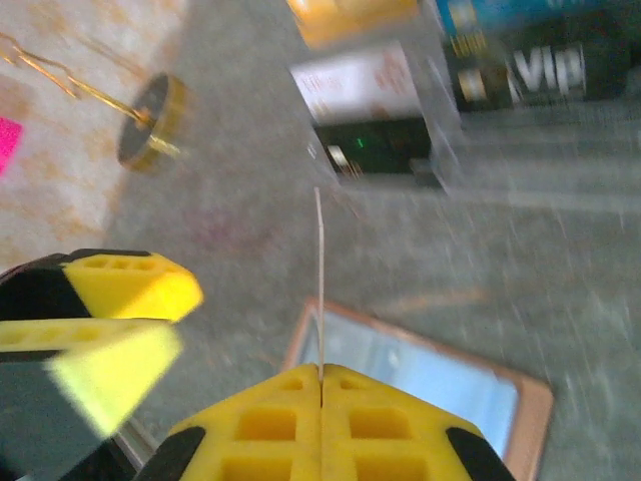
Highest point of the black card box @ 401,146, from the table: 4.4 centimetres
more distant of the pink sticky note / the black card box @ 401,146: The pink sticky note
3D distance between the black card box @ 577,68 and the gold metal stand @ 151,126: 52.7 centimetres
